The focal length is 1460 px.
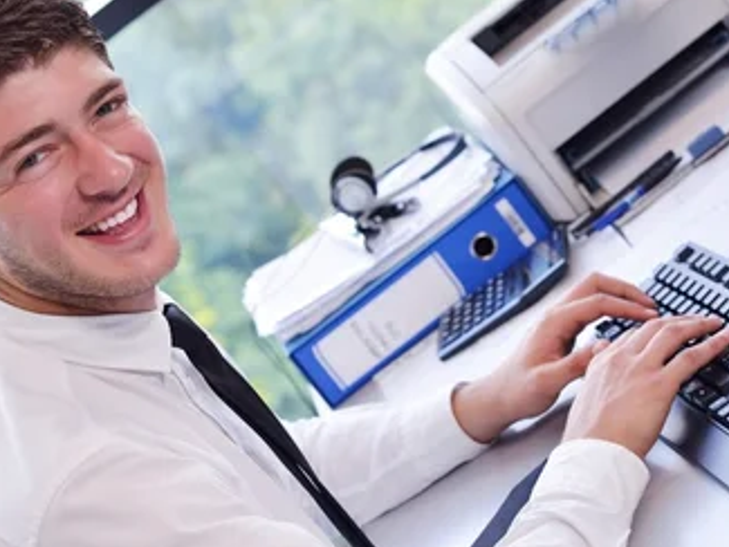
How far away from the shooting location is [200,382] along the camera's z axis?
1452 millimetres

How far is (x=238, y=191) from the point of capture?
8.99 feet

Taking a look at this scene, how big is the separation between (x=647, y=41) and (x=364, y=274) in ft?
1.54

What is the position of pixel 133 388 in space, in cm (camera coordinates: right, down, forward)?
(-21, 10, 132)

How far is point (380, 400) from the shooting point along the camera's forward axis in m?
1.84

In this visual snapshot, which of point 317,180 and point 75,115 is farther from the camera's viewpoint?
point 317,180

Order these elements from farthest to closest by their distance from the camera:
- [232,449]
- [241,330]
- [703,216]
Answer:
[241,330]
[703,216]
[232,449]

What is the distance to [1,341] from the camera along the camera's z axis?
51.2 inches

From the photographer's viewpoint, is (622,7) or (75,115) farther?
(622,7)

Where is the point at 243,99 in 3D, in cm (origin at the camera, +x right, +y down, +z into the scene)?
(-23, -33, 272)

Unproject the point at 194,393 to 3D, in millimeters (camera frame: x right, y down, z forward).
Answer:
(-164, 115, 1410)

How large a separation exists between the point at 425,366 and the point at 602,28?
1.58ft

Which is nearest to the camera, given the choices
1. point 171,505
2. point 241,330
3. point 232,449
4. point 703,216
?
point 171,505

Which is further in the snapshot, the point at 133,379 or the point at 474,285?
the point at 474,285

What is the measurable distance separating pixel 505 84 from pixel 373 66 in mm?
950

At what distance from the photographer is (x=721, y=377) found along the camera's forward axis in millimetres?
1280

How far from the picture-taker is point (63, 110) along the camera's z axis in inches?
50.1

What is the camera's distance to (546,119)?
6.01 feet

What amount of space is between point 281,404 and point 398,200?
0.73 meters

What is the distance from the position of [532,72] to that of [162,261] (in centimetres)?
65

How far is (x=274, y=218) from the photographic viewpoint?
2750 mm

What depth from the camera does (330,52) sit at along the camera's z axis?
275cm

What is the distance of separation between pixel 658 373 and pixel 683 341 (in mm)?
51
